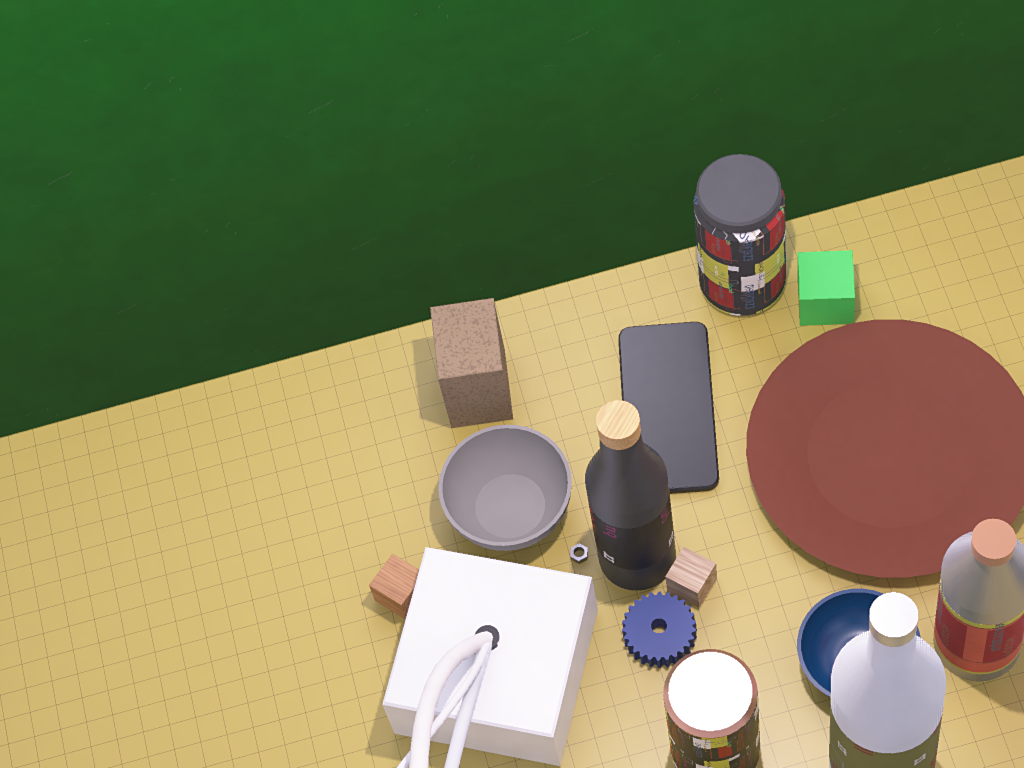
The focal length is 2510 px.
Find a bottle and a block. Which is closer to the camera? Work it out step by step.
Bottle: pixel (887, 693), depth ≈ 163.0 cm
Block: pixel (826, 287), depth ≈ 197.9 cm
Depths: 163.0 < 197.9
Closer to the camera: bottle
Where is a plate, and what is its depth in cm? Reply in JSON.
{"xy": [887, 445], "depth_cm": 195.3}
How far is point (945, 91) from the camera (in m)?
2.453
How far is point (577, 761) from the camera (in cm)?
186.3
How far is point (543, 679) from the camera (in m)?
1.825
